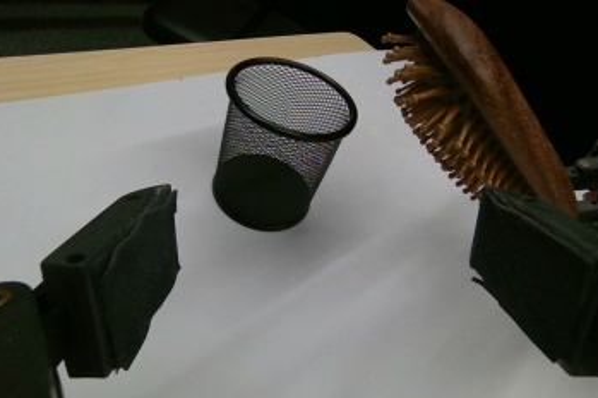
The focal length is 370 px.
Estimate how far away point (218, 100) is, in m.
0.387
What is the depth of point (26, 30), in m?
1.437
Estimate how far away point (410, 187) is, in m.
0.384
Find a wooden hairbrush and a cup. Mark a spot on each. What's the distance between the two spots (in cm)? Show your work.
Wooden hairbrush: at (468, 115), depth ≈ 15.4 cm
Cup: at (292, 110), depth ≈ 29.8 cm
Difference across the image ≈ 8.6 cm
Depth difference = 29.8 - 15.4 = 14.4 cm
Total distance = √(difference across the image² + depth difference²) = √(8.6² + 14.4²) = 16.8 cm
